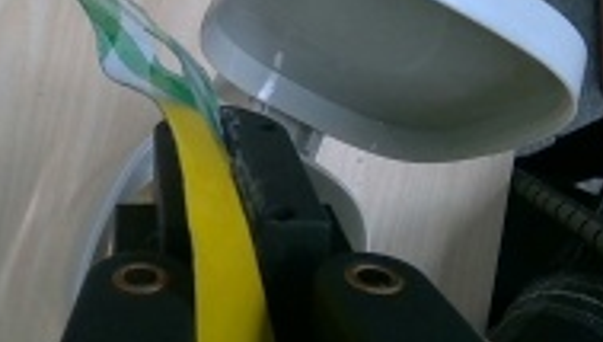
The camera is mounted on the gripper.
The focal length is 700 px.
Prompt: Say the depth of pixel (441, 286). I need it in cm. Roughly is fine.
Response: Approximately 33 centimetres.

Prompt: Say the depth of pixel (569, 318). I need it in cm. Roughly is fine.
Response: Approximately 27 centimetres.

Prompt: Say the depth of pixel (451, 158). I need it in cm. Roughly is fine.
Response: Approximately 19 centimetres.

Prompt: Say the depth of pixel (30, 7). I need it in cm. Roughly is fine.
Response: Approximately 27 centimetres.

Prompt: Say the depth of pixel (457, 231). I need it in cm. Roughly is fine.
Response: Approximately 34 centimetres.

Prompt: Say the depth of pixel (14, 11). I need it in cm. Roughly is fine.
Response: Approximately 27 centimetres.

